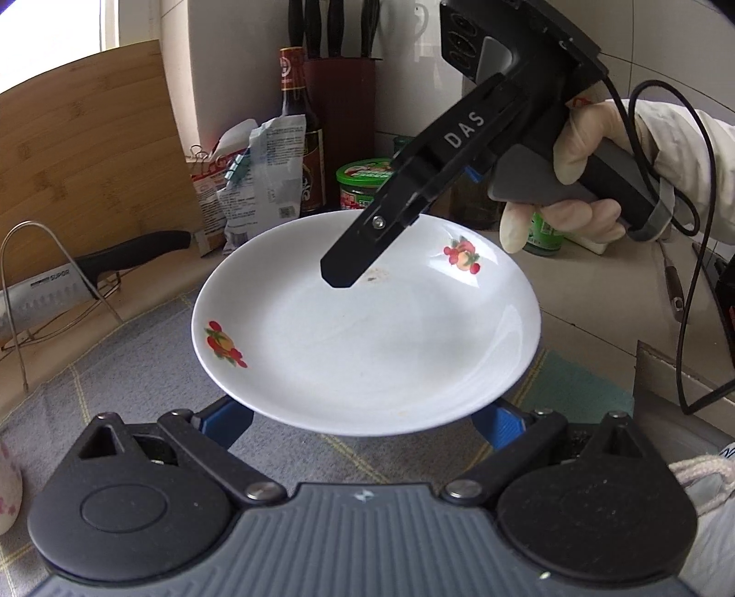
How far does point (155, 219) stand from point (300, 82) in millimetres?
239

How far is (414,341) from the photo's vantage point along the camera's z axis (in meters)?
0.171

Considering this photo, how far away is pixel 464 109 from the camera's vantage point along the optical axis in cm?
10.4

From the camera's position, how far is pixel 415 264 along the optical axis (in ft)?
0.708

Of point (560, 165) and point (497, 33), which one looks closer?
point (497, 33)

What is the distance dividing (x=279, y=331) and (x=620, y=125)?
218 millimetres

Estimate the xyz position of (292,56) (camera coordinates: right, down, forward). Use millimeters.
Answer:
(-88, -304, 329)

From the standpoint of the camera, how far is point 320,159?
41.9 cm

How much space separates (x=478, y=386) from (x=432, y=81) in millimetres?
439

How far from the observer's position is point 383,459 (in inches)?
7.93

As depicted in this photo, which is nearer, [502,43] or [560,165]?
[502,43]

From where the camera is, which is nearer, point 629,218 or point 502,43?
point 502,43

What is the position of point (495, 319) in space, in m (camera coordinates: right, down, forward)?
(0.064, 0.006, 0.161)

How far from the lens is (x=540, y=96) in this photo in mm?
120

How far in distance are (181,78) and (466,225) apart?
17.87 inches

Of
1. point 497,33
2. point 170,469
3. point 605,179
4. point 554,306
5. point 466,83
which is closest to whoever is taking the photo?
point 170,469

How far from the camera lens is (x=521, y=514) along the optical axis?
49 millimetres

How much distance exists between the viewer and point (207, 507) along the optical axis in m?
0.052

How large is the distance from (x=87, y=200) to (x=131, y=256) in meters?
0.080

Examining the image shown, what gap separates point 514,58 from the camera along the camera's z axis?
0.114 metres

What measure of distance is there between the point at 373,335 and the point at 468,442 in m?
0.104

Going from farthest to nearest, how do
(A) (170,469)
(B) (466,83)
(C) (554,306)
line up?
(B) (466,83) > (C) (554,306) > (A) (170,469)

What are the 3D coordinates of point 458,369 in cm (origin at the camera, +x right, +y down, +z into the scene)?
(4.2, 2.9, 15.1)
